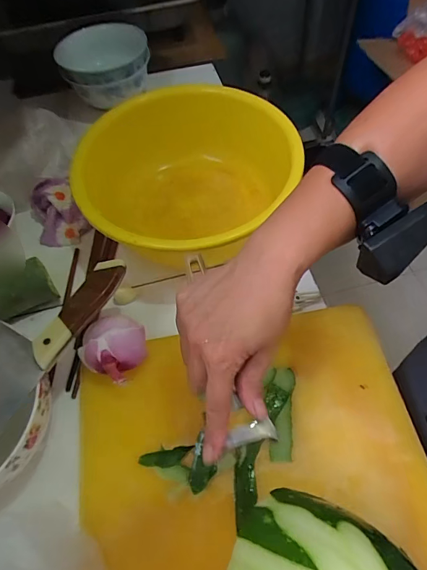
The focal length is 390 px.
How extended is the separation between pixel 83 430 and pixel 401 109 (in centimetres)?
41.2

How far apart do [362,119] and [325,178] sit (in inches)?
2.20

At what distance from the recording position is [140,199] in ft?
1.796

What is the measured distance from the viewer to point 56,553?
0.328 metres

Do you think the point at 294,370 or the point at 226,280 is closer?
the point at 226,280

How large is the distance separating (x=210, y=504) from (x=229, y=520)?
0.022 m

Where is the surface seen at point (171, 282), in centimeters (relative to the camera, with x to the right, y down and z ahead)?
(-5.4, -0.4, 50.4)

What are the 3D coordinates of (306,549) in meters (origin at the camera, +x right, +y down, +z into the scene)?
(0.056, 0.159, 0.236)

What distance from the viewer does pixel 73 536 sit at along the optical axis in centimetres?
34.1

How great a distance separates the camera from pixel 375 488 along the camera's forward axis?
35.6cm

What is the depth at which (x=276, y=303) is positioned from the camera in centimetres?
28.3

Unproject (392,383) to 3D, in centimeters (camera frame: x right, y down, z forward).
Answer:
(18.5, 10.2, 40.8)

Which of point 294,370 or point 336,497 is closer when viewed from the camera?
point 336,497

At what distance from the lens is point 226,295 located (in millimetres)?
295

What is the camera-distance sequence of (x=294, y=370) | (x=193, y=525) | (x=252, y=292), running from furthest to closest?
1. (x=294, y=370)
2. (x=193, y=525)
3. (x=252, y=292)

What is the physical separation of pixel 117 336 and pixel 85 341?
3.8 centimetres

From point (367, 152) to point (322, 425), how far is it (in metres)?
0.258

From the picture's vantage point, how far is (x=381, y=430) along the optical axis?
0.383 m

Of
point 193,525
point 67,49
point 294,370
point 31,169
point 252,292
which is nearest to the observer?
point 252,292

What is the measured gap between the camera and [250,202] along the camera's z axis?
1.883ft

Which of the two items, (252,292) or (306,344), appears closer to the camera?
(252,292)

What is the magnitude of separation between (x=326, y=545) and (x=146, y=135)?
0.522 meters

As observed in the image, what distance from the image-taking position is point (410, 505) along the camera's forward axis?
1.140 feet
